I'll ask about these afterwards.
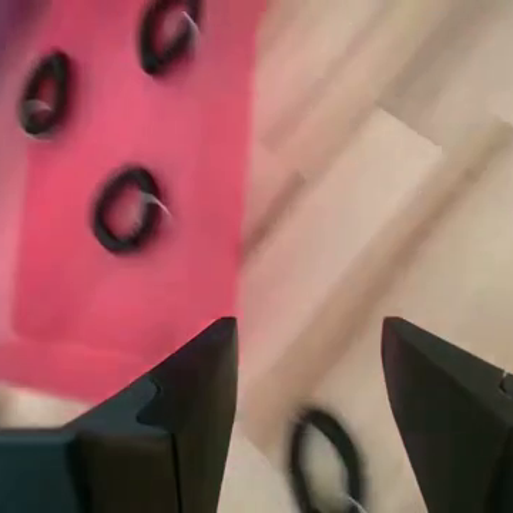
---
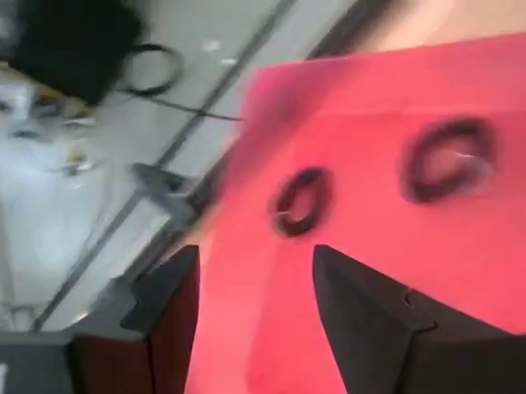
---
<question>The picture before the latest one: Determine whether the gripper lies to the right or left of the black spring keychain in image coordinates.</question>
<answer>right</answer>
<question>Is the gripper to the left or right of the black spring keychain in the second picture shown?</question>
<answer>left</answer>
